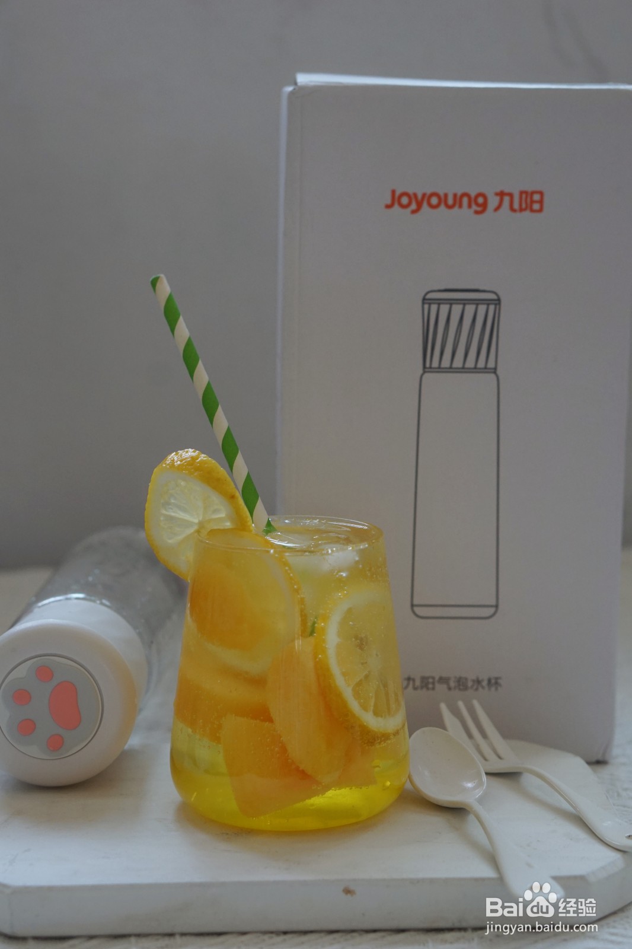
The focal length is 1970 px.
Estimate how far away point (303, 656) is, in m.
0.718
